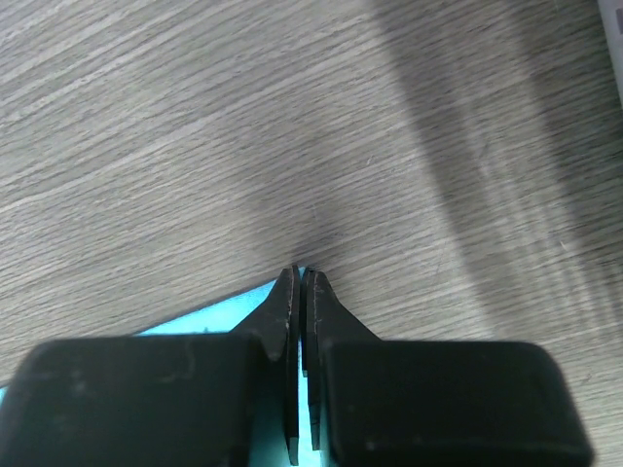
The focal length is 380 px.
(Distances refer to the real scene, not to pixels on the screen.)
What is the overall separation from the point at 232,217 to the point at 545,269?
0.394ft

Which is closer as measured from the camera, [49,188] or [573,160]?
[573,160]

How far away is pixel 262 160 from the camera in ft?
0.471

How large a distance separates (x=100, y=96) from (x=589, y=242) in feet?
0.624

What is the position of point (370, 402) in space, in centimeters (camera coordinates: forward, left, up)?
(3.0, -0.5, -1.4)

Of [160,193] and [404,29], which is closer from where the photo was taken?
[404,29]

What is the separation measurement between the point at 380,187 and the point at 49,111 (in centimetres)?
13.3

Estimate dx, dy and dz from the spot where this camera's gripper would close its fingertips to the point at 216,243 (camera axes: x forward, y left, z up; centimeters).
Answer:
(0.4, 3.6, 1.4)

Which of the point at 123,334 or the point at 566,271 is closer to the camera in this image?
the point at 566,271

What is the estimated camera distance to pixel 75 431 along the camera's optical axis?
0.096ft

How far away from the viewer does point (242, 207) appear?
149mm

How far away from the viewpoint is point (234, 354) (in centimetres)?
3.7

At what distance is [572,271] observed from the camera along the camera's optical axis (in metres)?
0.139

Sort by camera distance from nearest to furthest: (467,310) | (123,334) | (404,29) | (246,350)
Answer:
(246,350) → (404,29) → (467,310) → (123,334)

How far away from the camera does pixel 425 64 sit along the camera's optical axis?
129 mm

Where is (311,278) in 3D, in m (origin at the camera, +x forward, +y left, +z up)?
(0.130, 0.000, -0.016)

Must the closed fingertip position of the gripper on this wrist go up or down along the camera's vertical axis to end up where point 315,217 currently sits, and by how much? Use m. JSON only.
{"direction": "up", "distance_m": 0.024}

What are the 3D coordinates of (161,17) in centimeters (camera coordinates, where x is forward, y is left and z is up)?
(13.6, 5.5, 7.7)

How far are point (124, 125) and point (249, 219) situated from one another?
61mm

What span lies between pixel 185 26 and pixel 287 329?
0.115 metres

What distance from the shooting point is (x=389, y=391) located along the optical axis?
31mm

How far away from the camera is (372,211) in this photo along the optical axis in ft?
0.470

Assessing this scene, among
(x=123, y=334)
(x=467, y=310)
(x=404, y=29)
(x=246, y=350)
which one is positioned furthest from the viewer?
(x=123, y=334)

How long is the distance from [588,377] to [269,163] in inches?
5.88

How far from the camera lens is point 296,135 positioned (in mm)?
140

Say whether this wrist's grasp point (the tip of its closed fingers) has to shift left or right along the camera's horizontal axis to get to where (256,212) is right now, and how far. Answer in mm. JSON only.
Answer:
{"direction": "left", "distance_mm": 19}

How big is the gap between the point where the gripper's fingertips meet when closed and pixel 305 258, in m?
0.008
